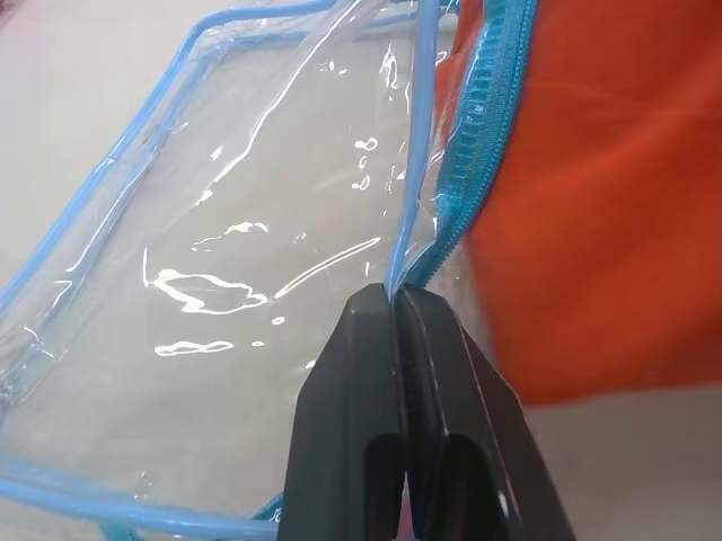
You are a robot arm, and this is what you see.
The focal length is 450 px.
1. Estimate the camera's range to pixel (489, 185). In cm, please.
10.2 cm.
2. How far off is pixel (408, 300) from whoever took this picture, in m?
0.082 m.
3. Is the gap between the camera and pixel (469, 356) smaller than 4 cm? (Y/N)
N.
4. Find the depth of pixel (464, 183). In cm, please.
10.1 cm.
